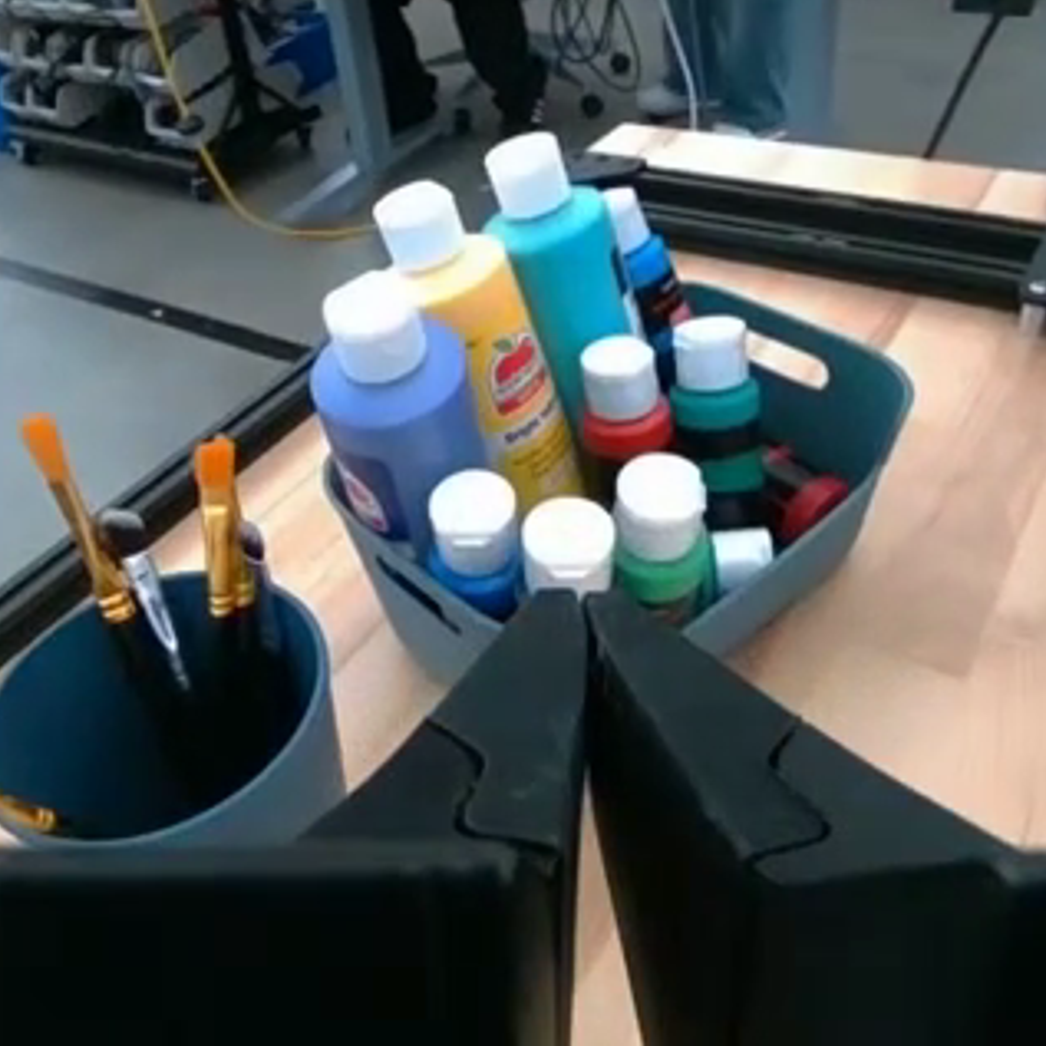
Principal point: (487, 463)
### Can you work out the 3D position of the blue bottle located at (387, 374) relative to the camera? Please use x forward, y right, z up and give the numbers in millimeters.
326, -30, 26

